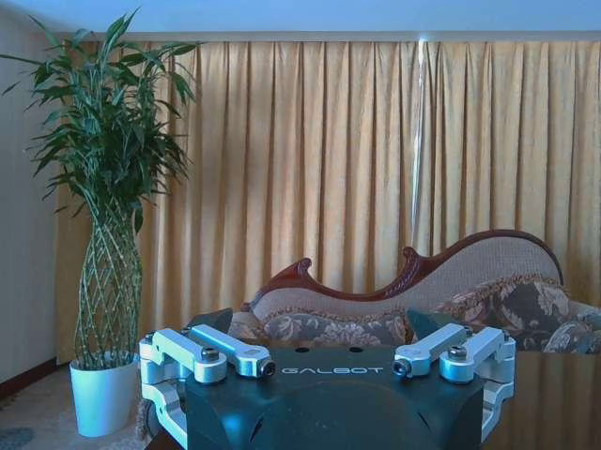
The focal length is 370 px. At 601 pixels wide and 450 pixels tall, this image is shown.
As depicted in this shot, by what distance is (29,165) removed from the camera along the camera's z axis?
7.771 ft

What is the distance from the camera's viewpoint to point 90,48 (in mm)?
2521

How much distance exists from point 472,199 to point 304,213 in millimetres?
1165

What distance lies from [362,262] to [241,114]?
4.384 ft

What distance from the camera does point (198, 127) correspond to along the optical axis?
2.60 meters

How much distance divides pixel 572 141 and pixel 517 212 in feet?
1.97

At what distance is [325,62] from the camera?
2558 mm

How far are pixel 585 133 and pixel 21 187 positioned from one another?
3730mm

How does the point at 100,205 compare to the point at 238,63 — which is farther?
the point at 238,63

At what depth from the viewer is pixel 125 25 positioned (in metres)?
1.75

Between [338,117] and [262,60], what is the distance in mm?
673

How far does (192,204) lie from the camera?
2.61m

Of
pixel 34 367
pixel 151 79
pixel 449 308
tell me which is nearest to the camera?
pixel 449 308

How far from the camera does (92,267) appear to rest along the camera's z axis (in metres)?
1.87

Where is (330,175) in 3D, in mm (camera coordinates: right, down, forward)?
(193, -374, 2555)

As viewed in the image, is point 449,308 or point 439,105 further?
point 439,105

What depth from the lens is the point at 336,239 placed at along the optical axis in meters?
2.54

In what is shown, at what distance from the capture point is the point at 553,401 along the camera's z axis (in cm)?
58.7

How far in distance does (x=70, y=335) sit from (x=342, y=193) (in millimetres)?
2165

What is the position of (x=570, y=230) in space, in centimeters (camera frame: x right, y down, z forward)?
(183.4, 0.2, 250.4)

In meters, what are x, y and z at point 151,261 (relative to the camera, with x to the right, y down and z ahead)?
(-1.067, 0.222, 2.617)

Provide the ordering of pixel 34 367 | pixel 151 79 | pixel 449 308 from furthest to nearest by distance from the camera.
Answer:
pixel 34 367, pixel 151 79, pixel 449 308

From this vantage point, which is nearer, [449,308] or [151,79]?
[449,308]
